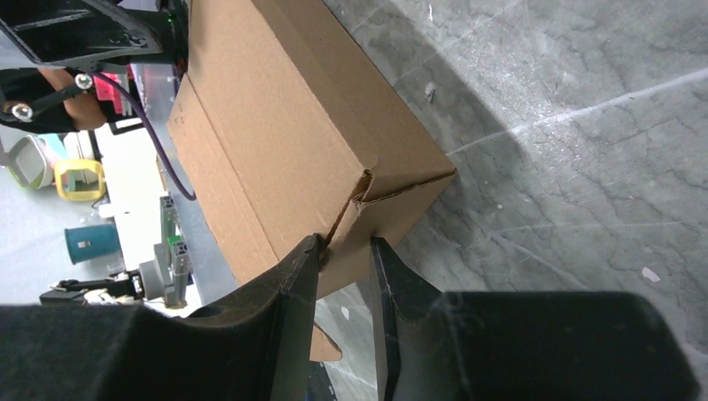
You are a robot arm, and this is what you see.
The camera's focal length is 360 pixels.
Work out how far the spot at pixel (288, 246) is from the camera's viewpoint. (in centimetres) about 16.4 cm
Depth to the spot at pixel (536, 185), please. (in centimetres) about 12.1 cm
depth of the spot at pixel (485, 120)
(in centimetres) about 13.2 cm
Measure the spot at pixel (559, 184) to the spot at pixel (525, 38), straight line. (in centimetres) about 4.8 cm
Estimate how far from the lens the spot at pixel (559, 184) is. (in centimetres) about 11.4 cm
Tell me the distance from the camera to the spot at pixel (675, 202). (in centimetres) about 9.1 cm
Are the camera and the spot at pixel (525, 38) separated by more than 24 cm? no
